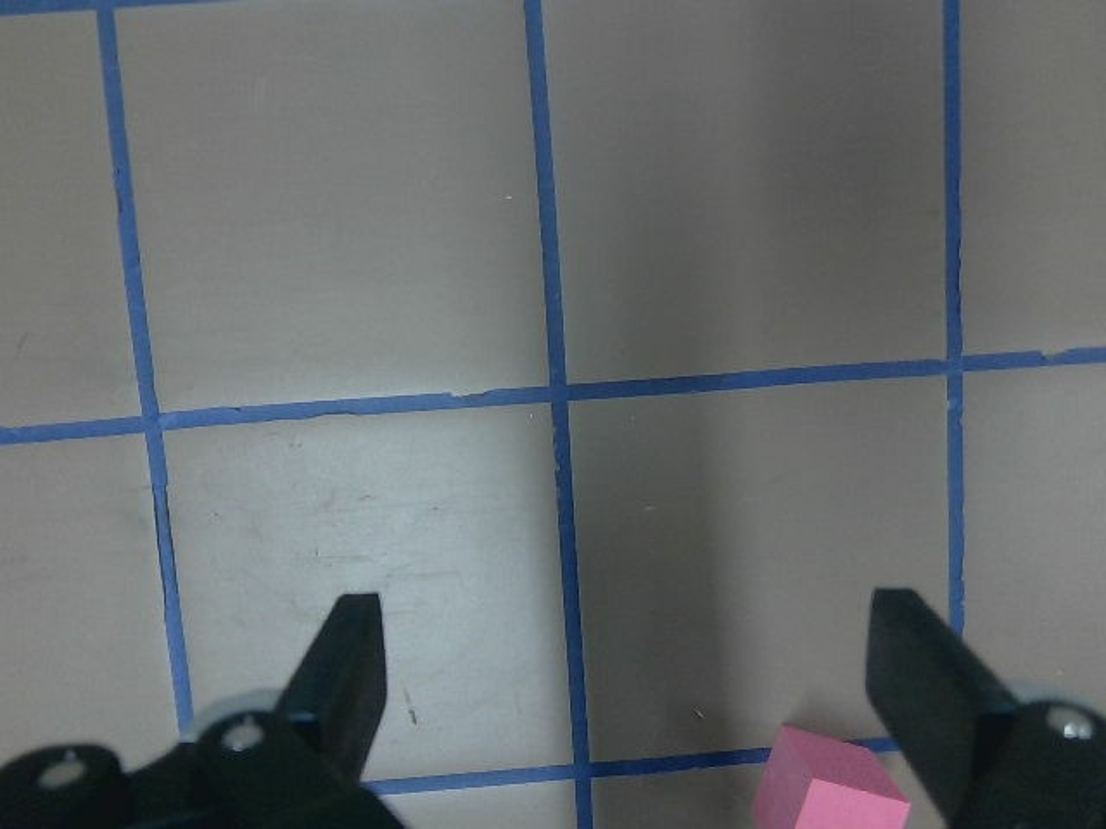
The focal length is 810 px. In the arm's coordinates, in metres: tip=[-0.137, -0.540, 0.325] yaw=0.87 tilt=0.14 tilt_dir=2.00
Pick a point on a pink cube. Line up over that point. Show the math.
Pink cube: pixel (823, 784)
Spot straight below the gripper: (568, 432)
Offset right in the image ≈ 0.135 m
Offset up in the image ≈ -0.191 m
Image right, in the arm's axes = (cos(yaw), sin(yaw)) = (cos(0.87), sin(0.87)) = (0.645, 0.764)
Image up, in the arm's axes = (-sin(yaw), cos(yaw)) = (-0.764, 0.645)
Move = offset right × image right + offset up × image up = 0.135 × (0.645, 0.764) + (-0.191) × (-0.764, 0.645) = (0.233, -0.020) m
Goal = tip + move = (-0.137, -0.540) + (0.233, -0.020) = (0.096, -0.560) m
Length of the move = √(0.233² + (-0.020)²) = 0.234 m
Lined up before moving (within 0.02 m)? 0.234 ≥ 0.02, so no
